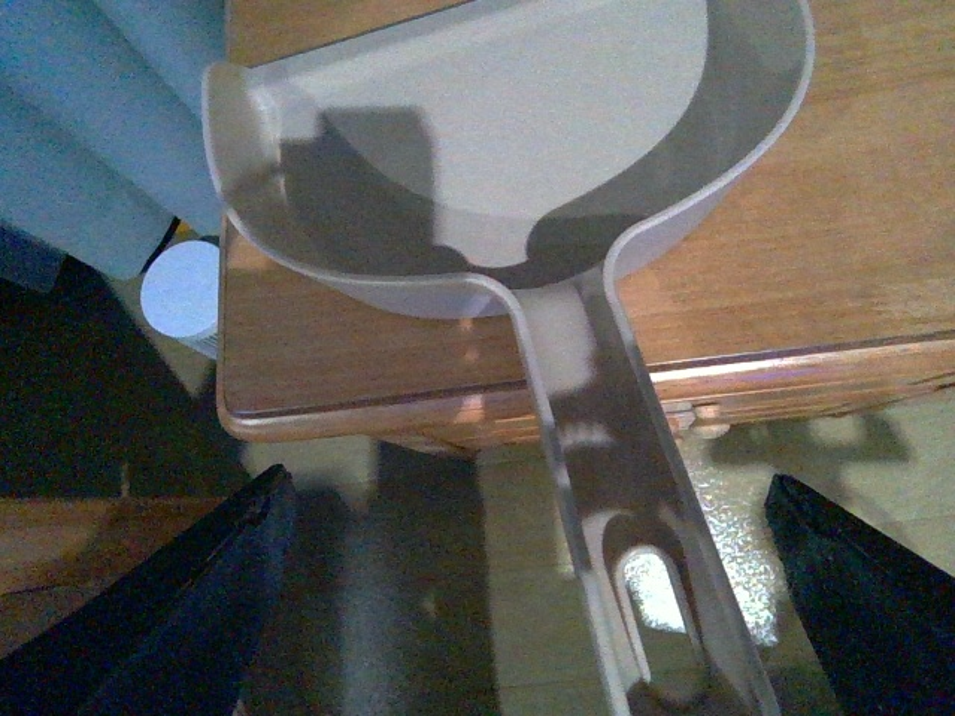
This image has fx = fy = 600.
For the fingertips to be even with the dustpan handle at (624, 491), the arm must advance 3.0 centimetres.
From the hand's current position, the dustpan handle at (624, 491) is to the right.
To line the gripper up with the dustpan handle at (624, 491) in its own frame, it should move 2.6 centimetres to the right and 2.7 centimetres down.
